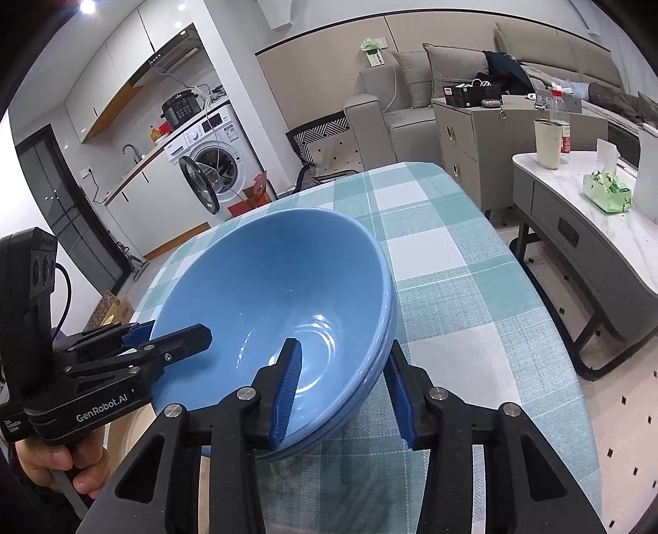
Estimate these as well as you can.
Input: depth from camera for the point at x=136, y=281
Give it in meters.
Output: 1.960m
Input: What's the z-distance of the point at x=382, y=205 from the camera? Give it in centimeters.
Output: 36.8cm
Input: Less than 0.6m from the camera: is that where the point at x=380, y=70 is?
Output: no
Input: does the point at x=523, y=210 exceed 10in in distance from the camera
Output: yes
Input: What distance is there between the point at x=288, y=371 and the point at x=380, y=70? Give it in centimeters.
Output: 200.0cm
